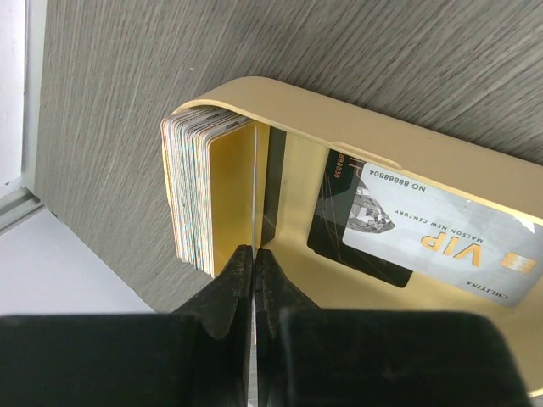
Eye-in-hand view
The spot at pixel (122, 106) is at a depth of 24.2 cm.
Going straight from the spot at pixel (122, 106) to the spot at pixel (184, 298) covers 19.5 cm.
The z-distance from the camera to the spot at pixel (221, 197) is 16.3 cm.
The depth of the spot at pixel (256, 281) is 10.2 cm.
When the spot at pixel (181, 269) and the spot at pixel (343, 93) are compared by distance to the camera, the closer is the spot at pixel (343, 93).
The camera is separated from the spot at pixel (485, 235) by 16.0 cm.
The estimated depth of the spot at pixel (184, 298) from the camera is 35.6 cm.
